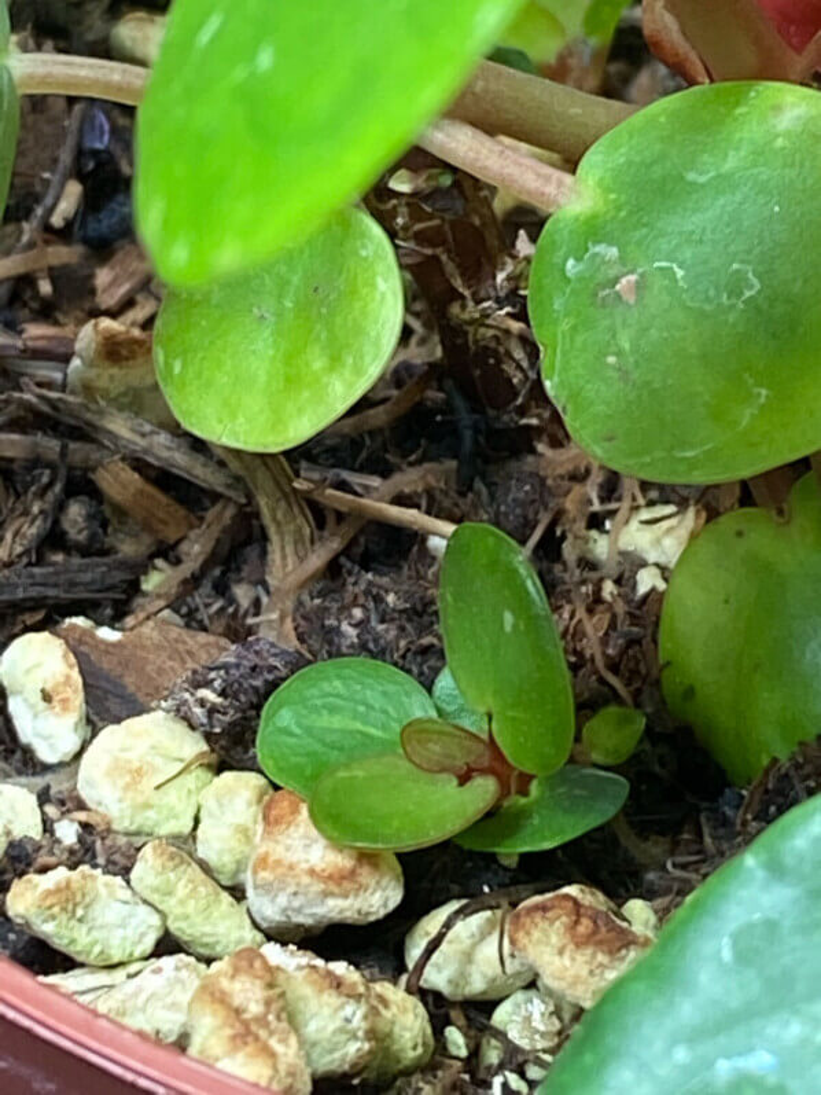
[request] What would you say the width of the wood chip seen at (135, 440) is (metres)?
[reply] ~0.003 metres
[request] How wide is the small green sprout seen at (452, 731), for grasping purposes (metres)?
[reply] ~0.023 metres
[request] how wide the white pumice stone seen at (350, 1018) is (metres)?
[reply] ~0.008 metres
[request] What length does the white pumice stone seen at (350, 1018) have (metres)?
[reply] ~0.013 metres
[request] Measure longest side of the dark green leaf seen at (505, 647). Report lengths in metres.
[reply] ~0.018 metres
[request] Between the wood chip seen at (135, 440) and the dark green leaf seen at (505, 647), which is nearer the lens?
[reply] The dark green leaf
[request] For the log: distance between the dark green leaf seen at (505, 647) and the white pumice stone seen at (350, 1018) (metres)?
[reply] ~0.028 metres
